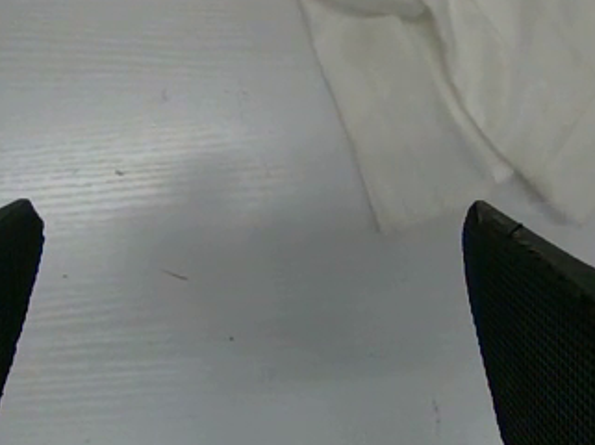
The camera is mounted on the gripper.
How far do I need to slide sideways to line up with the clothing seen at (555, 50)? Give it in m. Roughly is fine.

That's 0.15 m right.

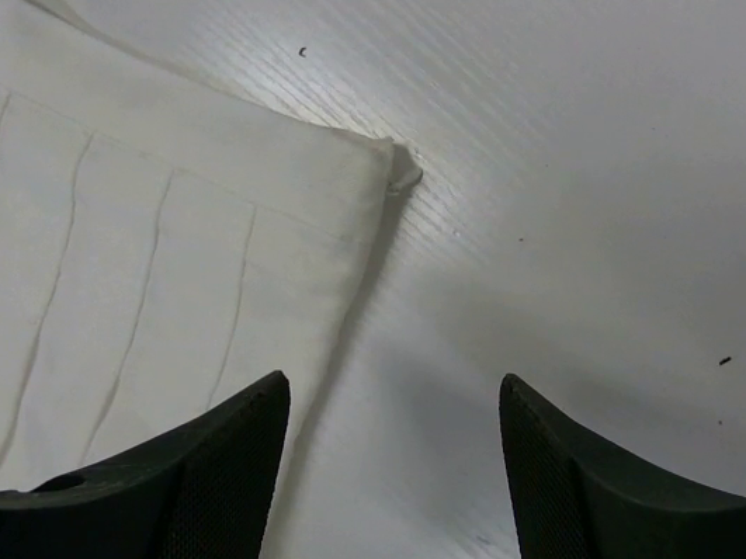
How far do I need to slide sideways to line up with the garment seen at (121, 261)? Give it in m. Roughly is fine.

That's 0.11 m left.

